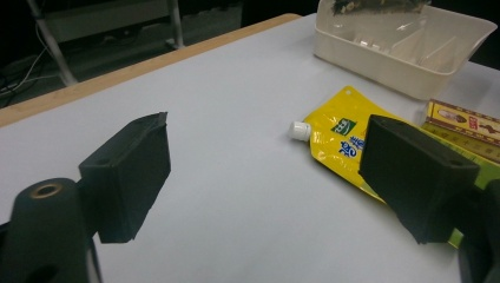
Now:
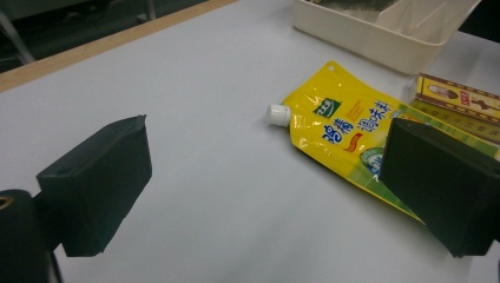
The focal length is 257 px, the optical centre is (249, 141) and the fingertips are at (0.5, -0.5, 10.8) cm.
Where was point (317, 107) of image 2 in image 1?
[335, 126]
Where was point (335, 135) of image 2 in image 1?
[350, 150]
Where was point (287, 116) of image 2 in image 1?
[307, 131]
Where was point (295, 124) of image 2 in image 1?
[314, 139]
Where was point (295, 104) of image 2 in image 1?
[315, 122]
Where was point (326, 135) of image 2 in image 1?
[342, 150]
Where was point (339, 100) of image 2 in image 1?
[354, 120]
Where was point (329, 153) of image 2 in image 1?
[345, 165]
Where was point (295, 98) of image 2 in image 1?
[315, 117]
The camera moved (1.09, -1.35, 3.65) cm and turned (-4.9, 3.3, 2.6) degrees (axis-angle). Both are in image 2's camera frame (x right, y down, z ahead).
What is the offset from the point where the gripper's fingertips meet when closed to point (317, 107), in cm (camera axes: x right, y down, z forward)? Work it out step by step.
Match in image 1: (335, 126)
Lens distortion: small
Corrected for the turn = (335, 126) rotated by (4.9, -3.3, -2.6) degrees = (318, 101)
Parallax in y = 101 - 107 = -6 px, too small to triangulate
Depth: about 28.5 cm
Right of the camera = (x - centre x) * depth / focal length = (317 - 249) * 28.5 / 257 = 7.5 cm
Down from the camera = (y - centre y) * depth / focal length = (107 - 141) * 28.5 / 257 = -3.8 cm
From the fingertips = (right, down, depth) - fingertips = (7.5, -3.8, 28.5) - (0.5, -0.5, 10.8) = (7.0, -3.3, 17.7) cm
If I closed now, would that point be between the fingertips? no
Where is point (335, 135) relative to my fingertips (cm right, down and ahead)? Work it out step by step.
Match in image 1: (350, 150)
Lens distortion: small
Corrected for the turn = (350, 150) rotated by (4.9, -3.3, -2.6) degrees = (333, 124)
Parallax in y = 124 - 135 = -11 px
Pixels from centre = 124 - 141 = -17 px
Depth = (focal length * move down - pixels from centre * move ahead) / parallax = (257 * (-1.35) - (-17) * 3.65) / (-11) = (-346.95 - (-62.05)) / (-11) = -284.9 / (-11) = 25.9 cm
Right of the camera = (x - centre x) * depth / focal length = (335 - 249) * 25.9 / 257 = 8.7 cm
Down from the camera = (y - centre y) * depth / focal length = (135 - 141) * 25.9 / 257 = -0.6 cm
From the fingertips = (right, down, depth) - fingertips = (8.7, -0.6, 25.9) - (0.5, -0.5, 10.8) = (8.2, -0.1, 15.1) cm
If I closed now, would that point be between the fingertips? no
